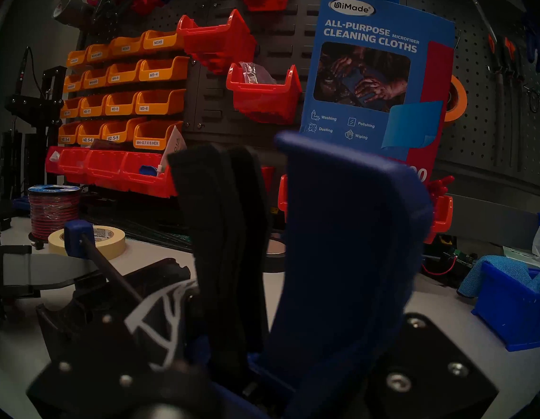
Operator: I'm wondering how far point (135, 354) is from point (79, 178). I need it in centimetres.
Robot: Around 54.3 cm
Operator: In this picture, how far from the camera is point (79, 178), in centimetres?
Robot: Around 43.9 cm
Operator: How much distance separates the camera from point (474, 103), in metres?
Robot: Around 0.408 m
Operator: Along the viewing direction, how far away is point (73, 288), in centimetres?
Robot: Around 22.2 cm
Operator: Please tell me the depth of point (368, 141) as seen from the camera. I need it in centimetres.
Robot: Around 28.3 cm
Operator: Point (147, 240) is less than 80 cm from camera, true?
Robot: Yes
